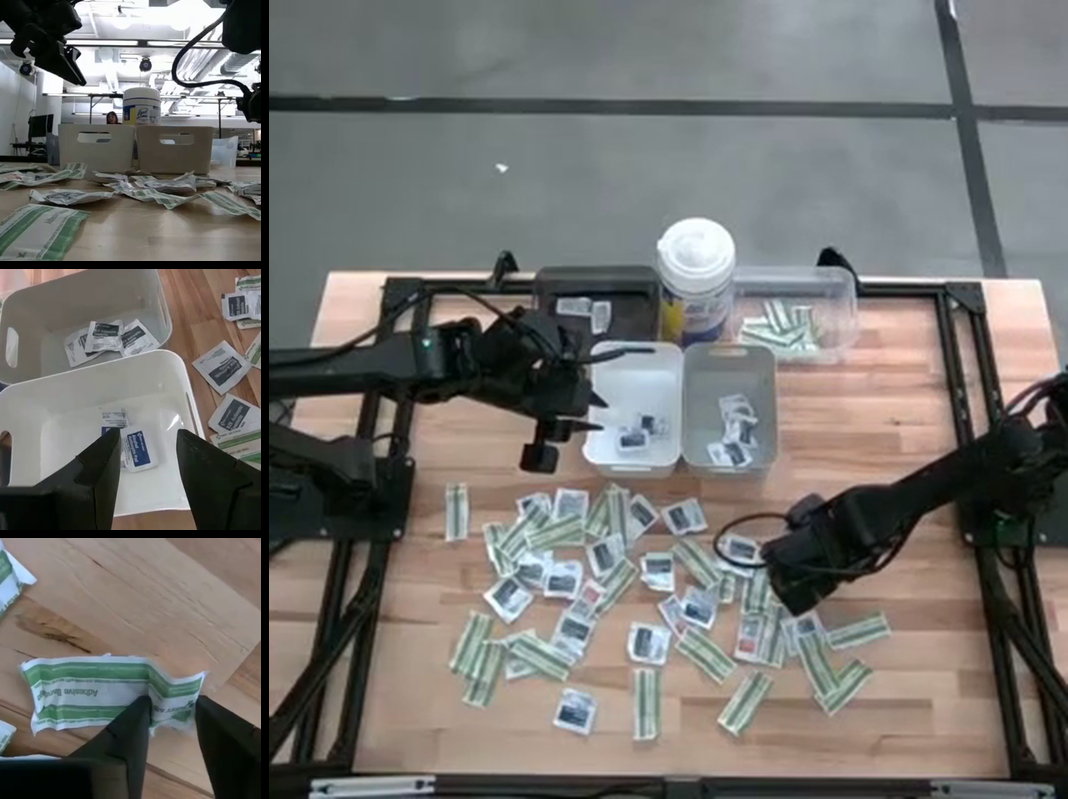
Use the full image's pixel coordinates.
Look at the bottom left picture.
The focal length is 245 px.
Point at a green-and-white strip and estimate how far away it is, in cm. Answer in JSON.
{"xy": [94, 697], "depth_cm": 8.7}
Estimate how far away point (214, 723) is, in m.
0.080
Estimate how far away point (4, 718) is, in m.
0.087
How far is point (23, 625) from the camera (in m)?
0.073
